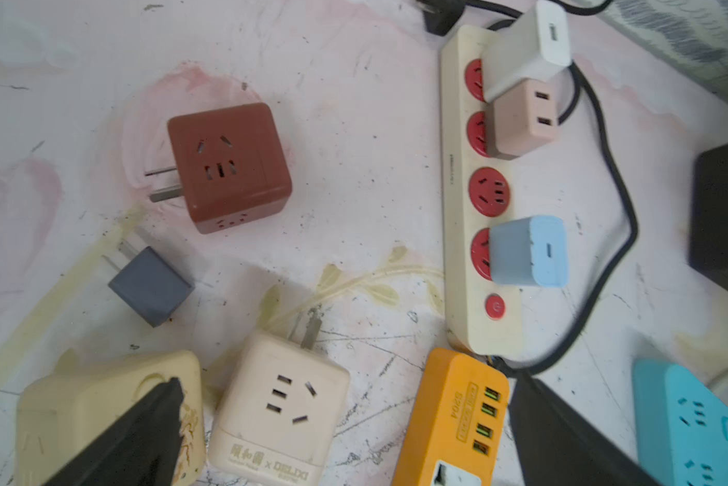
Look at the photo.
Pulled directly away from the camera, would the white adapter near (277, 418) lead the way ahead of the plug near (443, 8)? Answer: no
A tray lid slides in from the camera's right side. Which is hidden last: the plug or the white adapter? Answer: the white adapter
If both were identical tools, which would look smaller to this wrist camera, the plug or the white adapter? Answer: the plug
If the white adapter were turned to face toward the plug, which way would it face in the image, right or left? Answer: right
